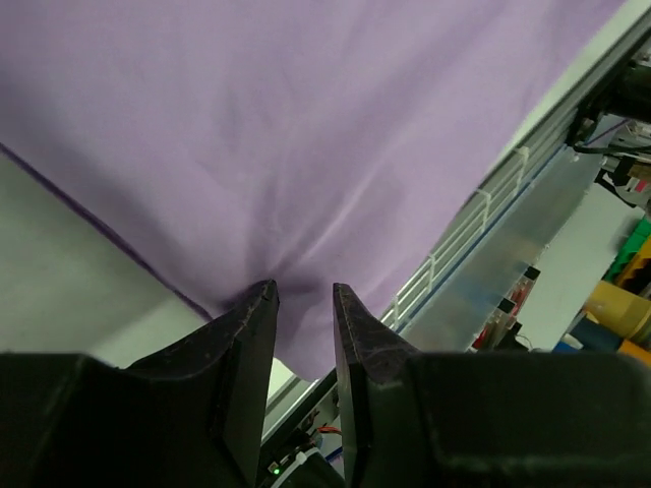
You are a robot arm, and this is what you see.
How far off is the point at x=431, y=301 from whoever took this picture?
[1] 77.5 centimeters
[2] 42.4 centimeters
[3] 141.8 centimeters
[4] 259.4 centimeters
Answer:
[2] 42.4 centimeters
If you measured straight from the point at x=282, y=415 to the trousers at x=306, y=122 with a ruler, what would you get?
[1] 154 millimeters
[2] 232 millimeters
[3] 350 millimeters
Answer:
[2] 232 millimeters
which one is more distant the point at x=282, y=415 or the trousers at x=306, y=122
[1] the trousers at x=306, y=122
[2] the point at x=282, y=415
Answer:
[2] the point at x=282, y=415
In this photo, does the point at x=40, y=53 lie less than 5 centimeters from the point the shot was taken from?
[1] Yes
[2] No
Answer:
[2] No
